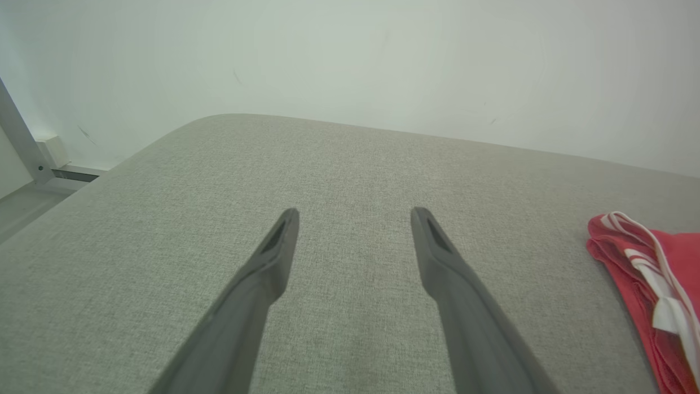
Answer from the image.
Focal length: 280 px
The point at <617, 300> sits 20.1 cm from the camera.
The point at <342, 320> sits 17.9 cm from the camera.
The point at <51, 237> sits 22.3 cm from the camera.
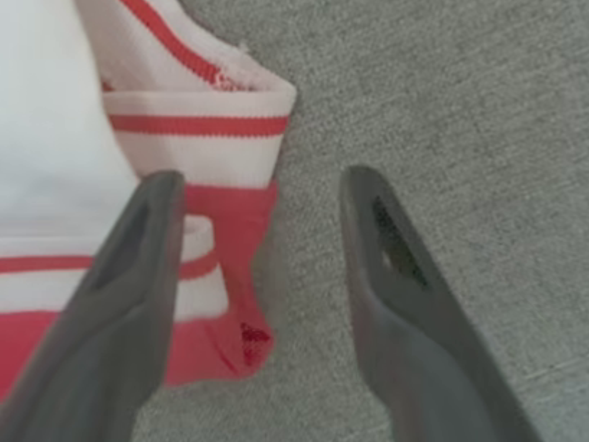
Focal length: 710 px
The point at <530, 107> sits 12.6 cm from the camera.
The point at <503, 295> sits 13.3 cm from the camera.
The point at <274, 134> sits 12.9 cm from the camera.
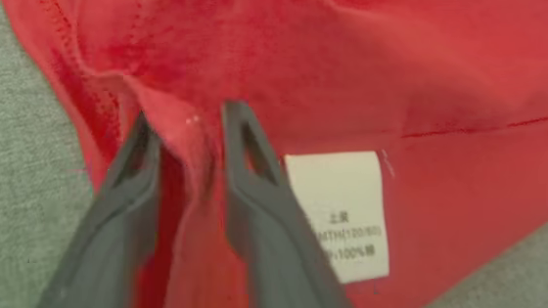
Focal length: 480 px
The label at <342, 214> sits 13.3 cm from the camera.
The point at <471, 52> sits 17.0 cm from the camera.
The point at <246, 212> sits 7.9 cm from the camera.
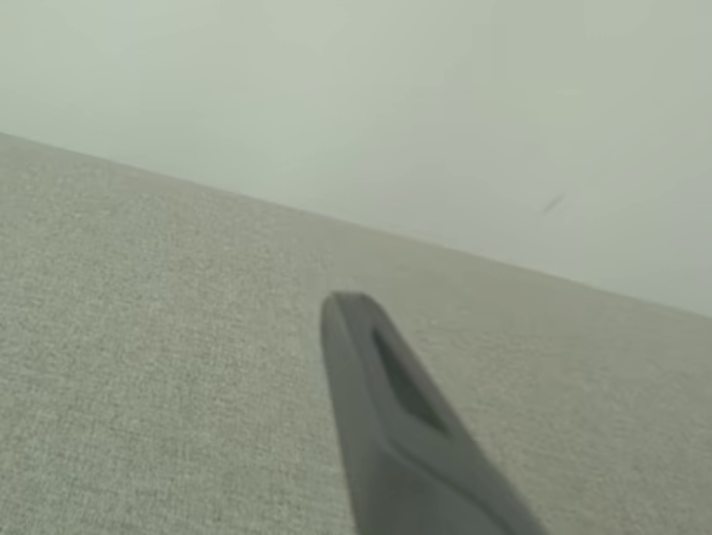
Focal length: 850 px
The point at <0, 230> sits 35.7 cm from the camera.
The point at <131, 513> sits 24.3 cm from the camera.
The point at <79, 159> sits 47.6 cm from the camera.
